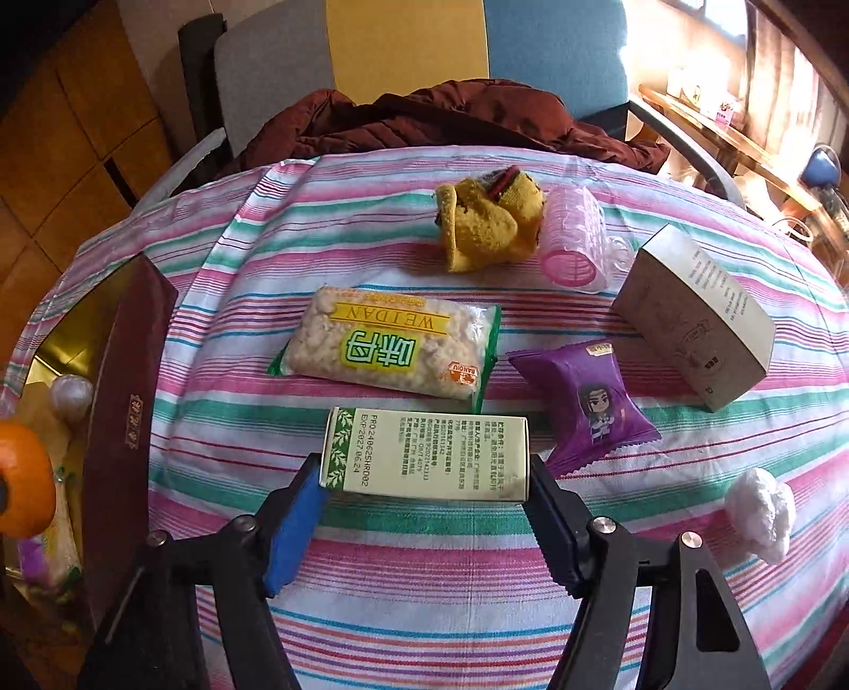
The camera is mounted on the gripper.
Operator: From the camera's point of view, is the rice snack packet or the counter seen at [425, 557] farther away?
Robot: The rice snack packet
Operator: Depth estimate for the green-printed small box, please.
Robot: 4.1 in
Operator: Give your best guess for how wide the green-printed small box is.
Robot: 1.2 in
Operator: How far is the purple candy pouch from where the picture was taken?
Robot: 4.8 in
